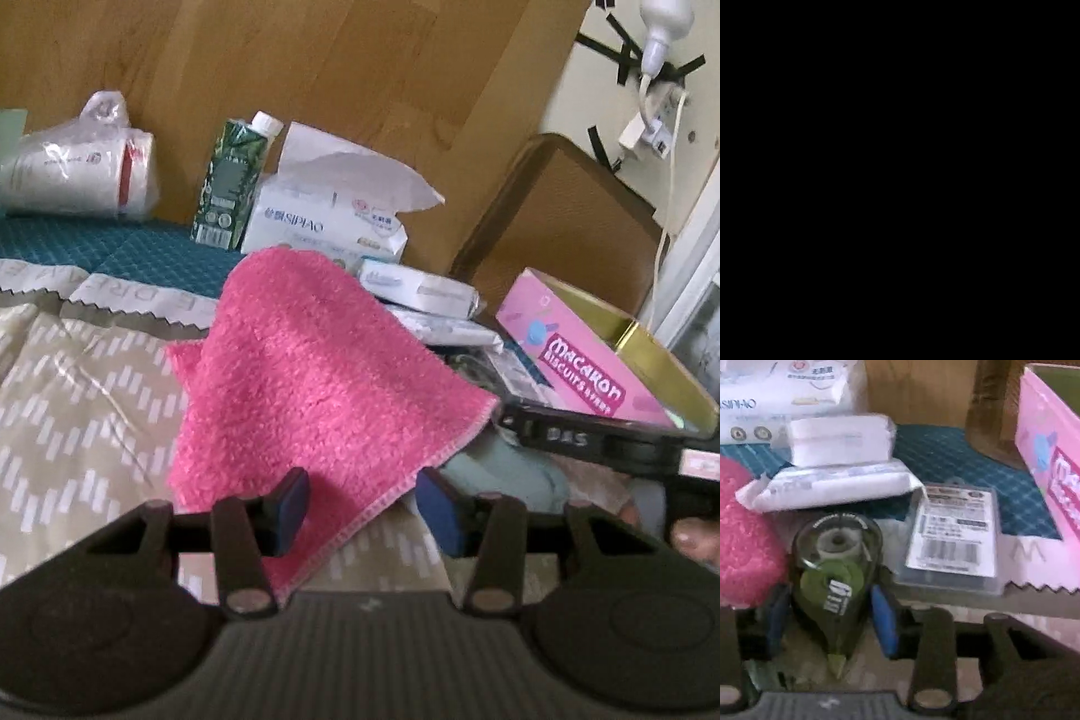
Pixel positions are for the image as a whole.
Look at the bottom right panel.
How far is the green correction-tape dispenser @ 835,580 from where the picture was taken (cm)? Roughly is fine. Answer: about 13 centimetres
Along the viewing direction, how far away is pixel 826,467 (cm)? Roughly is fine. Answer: about 20 centimetres
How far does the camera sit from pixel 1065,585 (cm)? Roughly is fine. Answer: about 17 centimetres
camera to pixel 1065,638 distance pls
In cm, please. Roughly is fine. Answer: about 14 centimetres
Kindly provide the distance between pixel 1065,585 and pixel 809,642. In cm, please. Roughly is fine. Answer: about 13 centimetres
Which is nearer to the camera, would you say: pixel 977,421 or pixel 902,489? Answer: pixel 902,489
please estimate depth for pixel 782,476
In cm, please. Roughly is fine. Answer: about 20 centimetres
